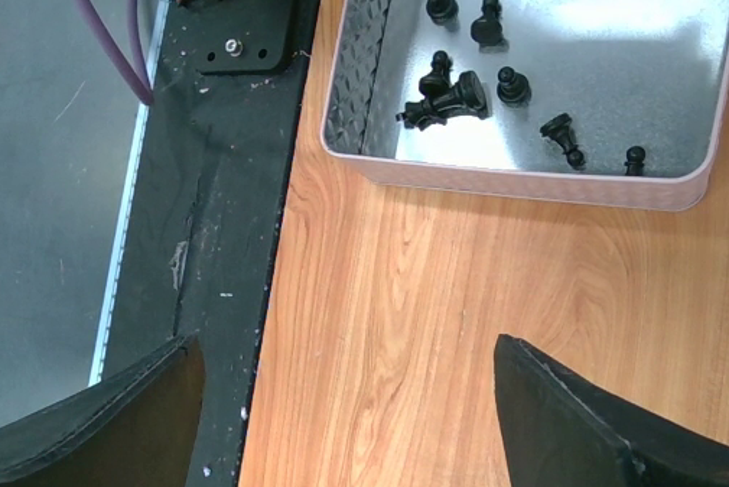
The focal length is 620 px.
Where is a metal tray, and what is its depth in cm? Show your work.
Position in the image: (620, 22)
Edge pixels: (339, 41), (728, 75)
Size in pixels = √((728 - 339)² + (75 - 41)²) = 390 px
Physical size ≈ 18.0 cm
Distance = focal length × physical size / size in pixels = 620 × 18.0 / 390 = 28.6 cm
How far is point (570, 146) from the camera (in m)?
0.288
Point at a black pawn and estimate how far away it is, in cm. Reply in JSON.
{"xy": [513, 81], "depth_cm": 29.3}
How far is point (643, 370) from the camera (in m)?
0.274
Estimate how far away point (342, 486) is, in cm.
33.3
